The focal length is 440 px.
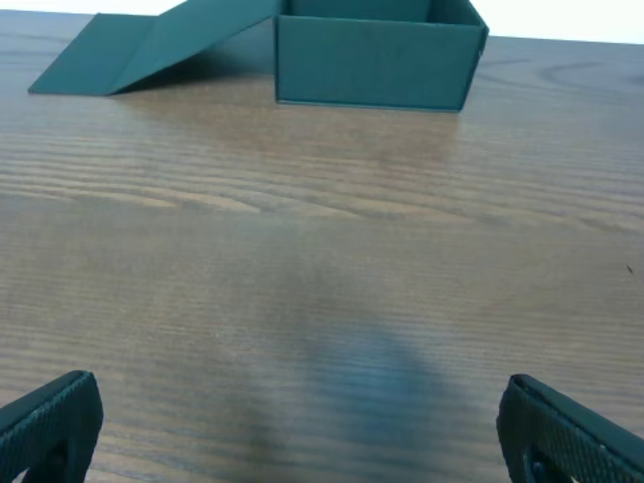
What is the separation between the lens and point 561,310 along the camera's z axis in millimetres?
278

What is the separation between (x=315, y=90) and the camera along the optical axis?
417 millimetres

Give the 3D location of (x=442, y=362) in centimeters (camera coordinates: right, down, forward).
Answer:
(6.7, 6.8, 24.7)

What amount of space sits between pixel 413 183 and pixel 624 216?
0.161 m

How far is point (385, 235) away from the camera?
1.020 feet

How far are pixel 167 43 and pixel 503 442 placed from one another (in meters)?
0.474

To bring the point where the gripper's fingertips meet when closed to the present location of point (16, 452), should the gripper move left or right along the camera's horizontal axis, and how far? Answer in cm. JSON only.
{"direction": "left", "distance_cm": 4.3}

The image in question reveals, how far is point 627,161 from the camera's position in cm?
39.6

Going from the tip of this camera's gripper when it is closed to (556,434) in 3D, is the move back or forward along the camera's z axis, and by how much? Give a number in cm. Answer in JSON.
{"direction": "back", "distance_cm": 1.7}

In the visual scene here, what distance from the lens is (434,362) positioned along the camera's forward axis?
0.247 m

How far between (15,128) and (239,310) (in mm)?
282

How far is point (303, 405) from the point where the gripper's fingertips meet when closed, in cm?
13.8

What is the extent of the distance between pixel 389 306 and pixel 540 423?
187mm

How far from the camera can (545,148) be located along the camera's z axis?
0.402m

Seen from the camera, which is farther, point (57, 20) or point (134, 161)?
point (57, 20)

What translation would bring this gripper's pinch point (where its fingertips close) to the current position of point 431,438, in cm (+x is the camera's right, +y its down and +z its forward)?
(6.0, 6.4, 12.3)

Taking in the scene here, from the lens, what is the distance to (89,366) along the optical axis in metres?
0.227

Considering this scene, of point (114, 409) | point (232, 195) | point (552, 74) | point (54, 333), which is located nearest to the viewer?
point (114, 409)

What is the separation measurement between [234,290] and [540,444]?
0.687ft

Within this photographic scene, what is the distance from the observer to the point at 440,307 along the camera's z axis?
27.2 centimetres

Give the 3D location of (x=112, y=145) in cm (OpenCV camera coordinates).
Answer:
(-17.8, -8.1, 35.8)

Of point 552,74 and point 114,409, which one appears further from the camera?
point 552,74

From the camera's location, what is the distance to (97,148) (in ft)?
1.160

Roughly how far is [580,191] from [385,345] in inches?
8.98

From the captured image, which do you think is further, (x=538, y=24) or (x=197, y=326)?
(x=538, y=24)

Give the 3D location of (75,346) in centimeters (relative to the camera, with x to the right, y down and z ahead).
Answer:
(-13.7, 5.9, 23.4)

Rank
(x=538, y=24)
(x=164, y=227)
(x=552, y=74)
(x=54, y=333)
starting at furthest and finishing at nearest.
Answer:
(x=538, y=24) > (x=552, y=74) > (x=164, y=227) > (x=54, y=333)
